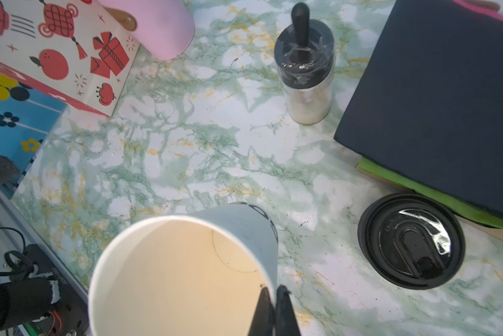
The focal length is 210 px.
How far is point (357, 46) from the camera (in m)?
0.32
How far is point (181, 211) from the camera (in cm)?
33.7
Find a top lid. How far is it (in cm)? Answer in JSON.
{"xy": [304, 46], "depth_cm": 20.7}
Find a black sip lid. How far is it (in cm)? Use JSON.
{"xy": [409, 232], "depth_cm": 20.1}
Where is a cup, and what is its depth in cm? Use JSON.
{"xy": [182, 273], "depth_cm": 13.9}
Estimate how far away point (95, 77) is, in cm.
36.7
